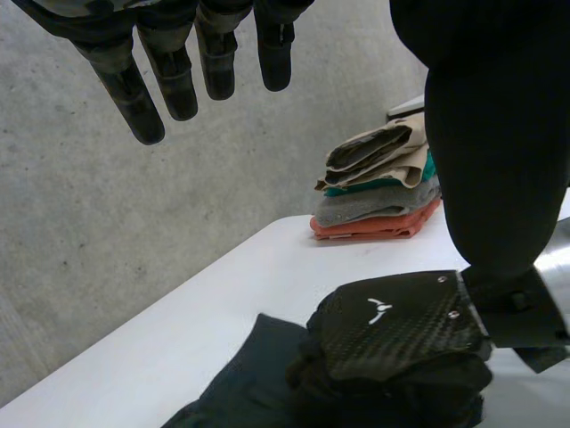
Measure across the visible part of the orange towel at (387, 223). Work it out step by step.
Real size: about 21.7 cm
Edge pixels: (316, 234), (429, 217)
Size in the image = sqrt((429 - 316)^2 + (234 - 217)^2) = 114 px
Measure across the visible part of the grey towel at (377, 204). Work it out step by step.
Real size: about 4.8 cm
Edge pixels: (375, 189), (380, 216)
Size in the image = sqrt((380 - 375)^2 + (216 - 189)^2) = 27 px
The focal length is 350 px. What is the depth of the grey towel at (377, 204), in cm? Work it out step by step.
Distance = focal length * real size / size in the image = 350 * 4.8 / 27 = 62.2 cm
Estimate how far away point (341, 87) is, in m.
1.387
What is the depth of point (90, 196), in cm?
63.5
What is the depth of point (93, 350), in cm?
59.4
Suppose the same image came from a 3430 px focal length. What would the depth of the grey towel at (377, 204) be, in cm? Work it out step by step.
Distance = focal length * real size / size in the image = 3430 * 4.8 / 27 = 609.8 cm
